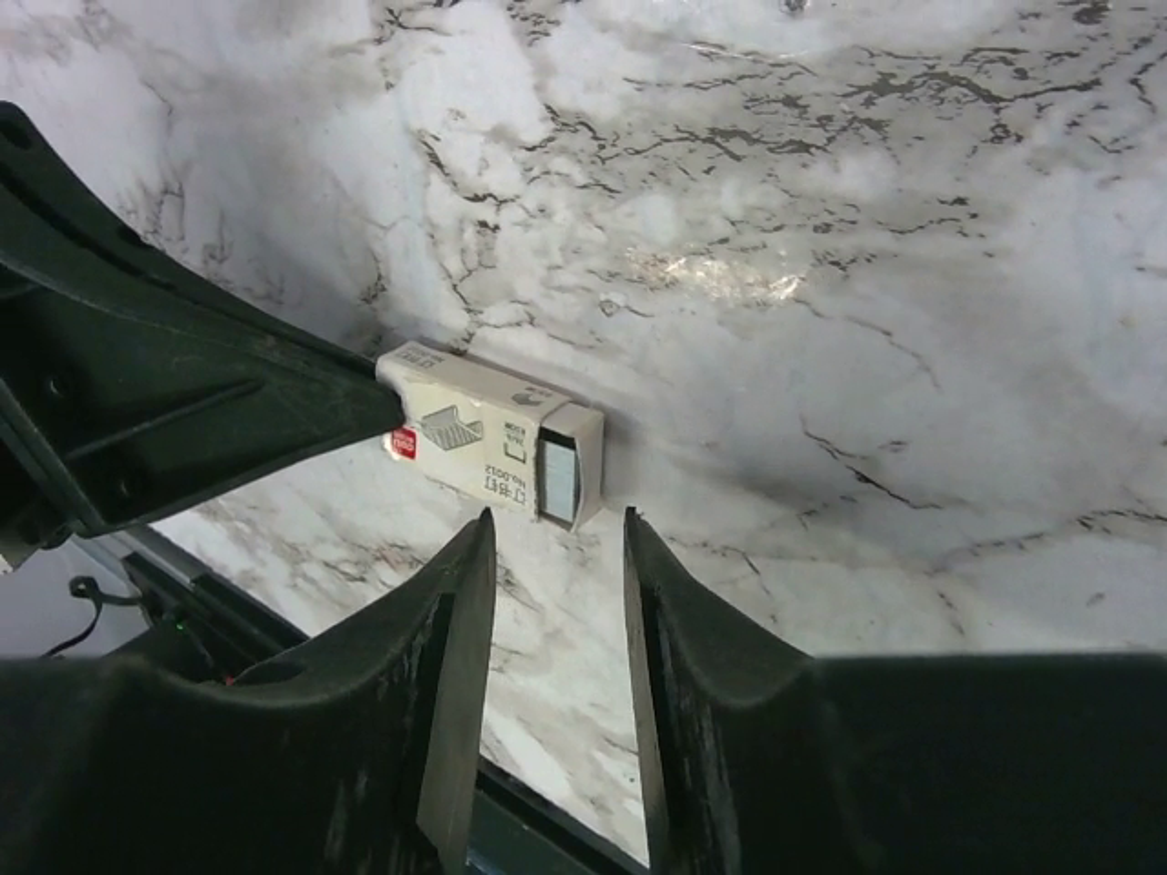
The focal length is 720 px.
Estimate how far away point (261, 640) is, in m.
0.403
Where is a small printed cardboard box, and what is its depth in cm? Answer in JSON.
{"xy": [487, 432], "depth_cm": 17.8}
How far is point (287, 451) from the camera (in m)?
0.191
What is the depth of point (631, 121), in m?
0.137
